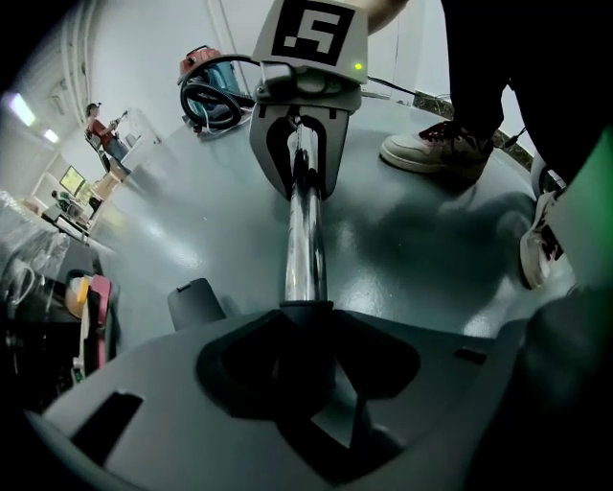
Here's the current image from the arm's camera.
ok so the black collar at pixel column 306, row 310 and pixel column 383, row 116, which one is further away from the camera in this shot Answer: pixel column 383, row 116
Tell me how far into the scene pixel column 261, row 134 sits, measured from the camera. Give it in millimeters. Leave out the unit. Answer: 128
Pixel column 392, row 194: how much farther than pixel column 411, row 311 (millimeters)? Leave out the unit. Answer: 83
Please tell me whether pixel column 298, row 183 or pixel column 410, row 171 is farther from the camera. Answer: pixel column 410, row 171
camera to pixel column 279, row 277 distance pls
Give it in millimeters. Leave out the unit. Answer: 184
